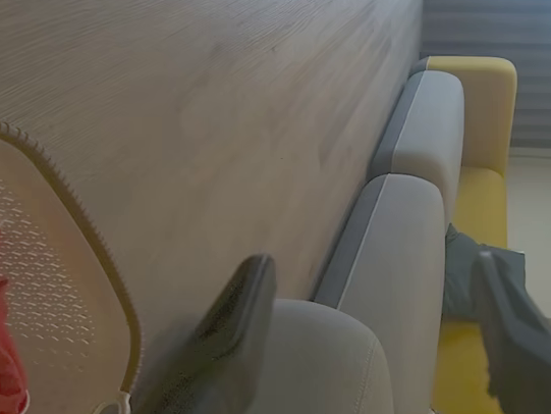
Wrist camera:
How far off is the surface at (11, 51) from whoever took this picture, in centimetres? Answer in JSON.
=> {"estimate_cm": 54.5}
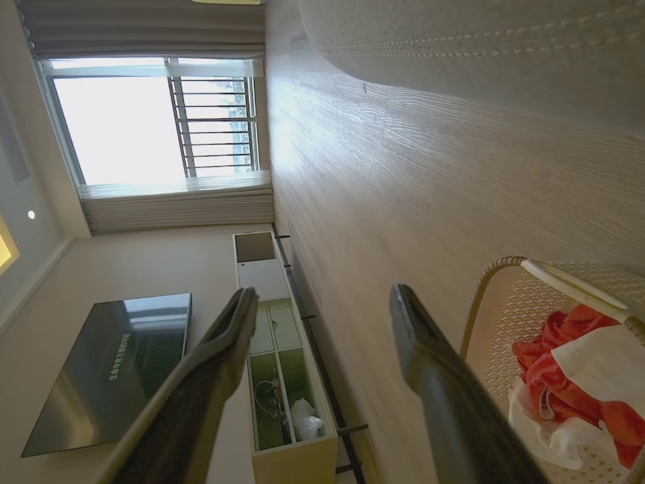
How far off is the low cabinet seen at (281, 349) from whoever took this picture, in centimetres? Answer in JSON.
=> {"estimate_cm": 166.2}
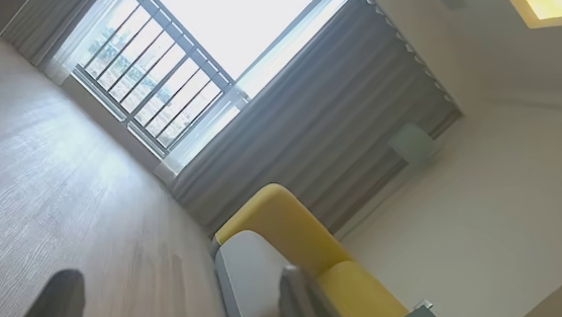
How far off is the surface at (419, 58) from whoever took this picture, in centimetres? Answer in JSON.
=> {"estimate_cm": 363.5}
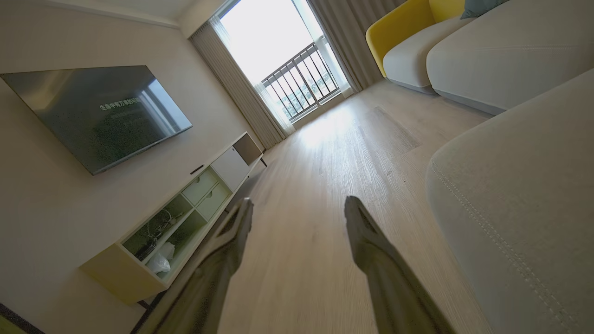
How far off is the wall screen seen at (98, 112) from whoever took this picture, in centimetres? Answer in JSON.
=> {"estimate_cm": 154.8}
